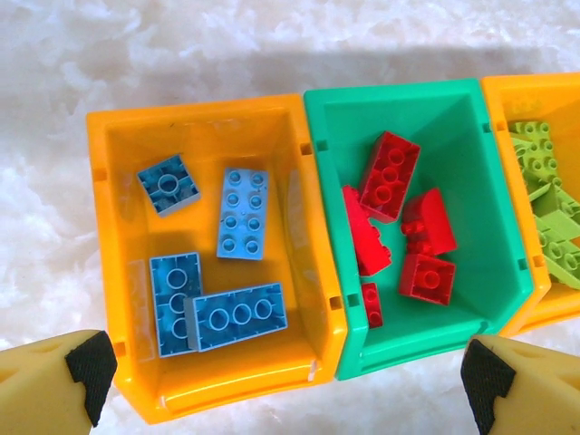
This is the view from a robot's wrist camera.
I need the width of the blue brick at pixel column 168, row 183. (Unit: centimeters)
about 3.1 cm
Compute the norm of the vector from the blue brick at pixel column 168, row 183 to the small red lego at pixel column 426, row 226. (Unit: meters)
about 0.188 m
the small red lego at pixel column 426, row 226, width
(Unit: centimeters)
about 3.5 cm
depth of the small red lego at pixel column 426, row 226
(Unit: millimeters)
about 260 mm
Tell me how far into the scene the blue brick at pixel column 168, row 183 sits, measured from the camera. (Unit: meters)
about 0.247 m
